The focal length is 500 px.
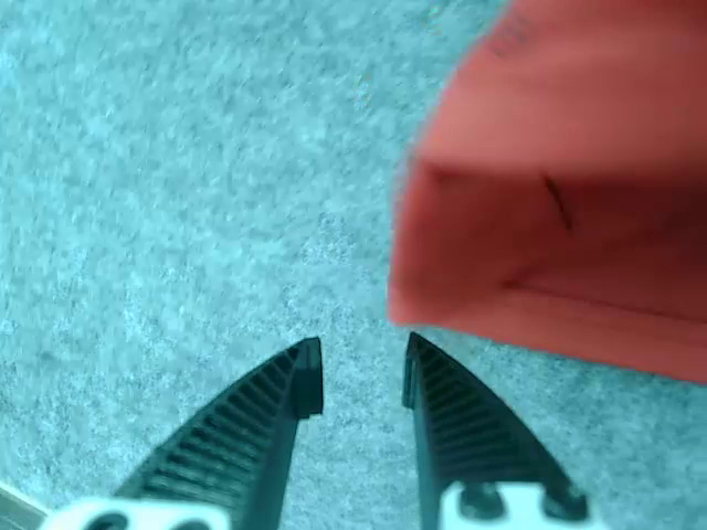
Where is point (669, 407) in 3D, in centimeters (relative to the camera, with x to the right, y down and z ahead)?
(9.0, 4.1, 14.2)

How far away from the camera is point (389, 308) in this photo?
6.45 inches

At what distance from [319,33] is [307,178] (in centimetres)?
4.7

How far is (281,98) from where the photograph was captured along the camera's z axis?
0.560 feet

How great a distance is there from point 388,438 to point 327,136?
0.342ft

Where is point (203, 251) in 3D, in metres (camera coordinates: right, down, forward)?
(-0.055, -0.005, 0.186)

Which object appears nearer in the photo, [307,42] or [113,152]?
[307,42]

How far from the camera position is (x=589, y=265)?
0.14m

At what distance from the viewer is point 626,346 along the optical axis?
5.71 inches

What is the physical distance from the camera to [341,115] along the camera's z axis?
0.533 ft

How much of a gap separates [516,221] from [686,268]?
4.7 centimetres

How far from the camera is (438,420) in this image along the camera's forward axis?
0.318ft

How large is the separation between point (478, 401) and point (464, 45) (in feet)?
0.34

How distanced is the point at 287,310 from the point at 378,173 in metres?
0.06

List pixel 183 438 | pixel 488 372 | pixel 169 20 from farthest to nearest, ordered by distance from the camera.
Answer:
pixel 169 20 > pixel 488 372 > pixel 183 438

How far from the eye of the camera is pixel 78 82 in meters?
0.19

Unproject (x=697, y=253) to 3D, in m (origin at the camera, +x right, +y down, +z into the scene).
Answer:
(0.093, -0.003, 0.134)

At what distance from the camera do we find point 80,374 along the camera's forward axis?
0.21 m

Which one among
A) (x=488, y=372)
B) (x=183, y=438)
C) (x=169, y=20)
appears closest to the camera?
(x=183, y=438)

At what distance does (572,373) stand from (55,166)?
20.7 cm

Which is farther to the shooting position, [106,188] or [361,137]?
[106,188]

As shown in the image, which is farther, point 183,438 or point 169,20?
point 169,20

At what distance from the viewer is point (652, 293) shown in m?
0.14
